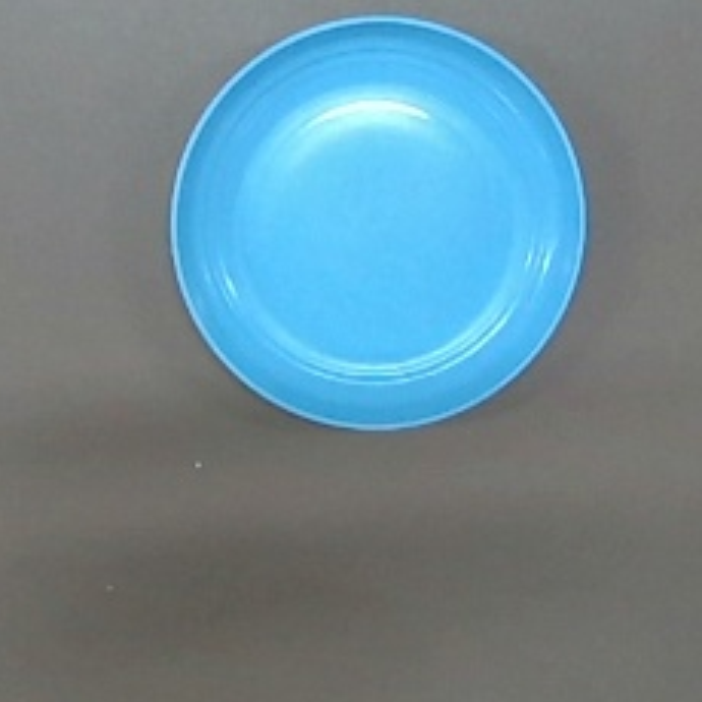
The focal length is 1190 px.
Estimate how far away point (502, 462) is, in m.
0.606
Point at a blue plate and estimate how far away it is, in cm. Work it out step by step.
Pixel: (379, 224)
Endpoints: (231, 371), (524, 78)
Span in the image = √((524 - 231)² + (371 - 78)²) = 414 px
Real span ≈ 19.7 cm
Distance from the camera = focal length · real span / span in the image = 1190 · 19.7 / 414 = 56.6 cm
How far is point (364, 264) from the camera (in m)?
0.582
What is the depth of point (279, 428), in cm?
60.2
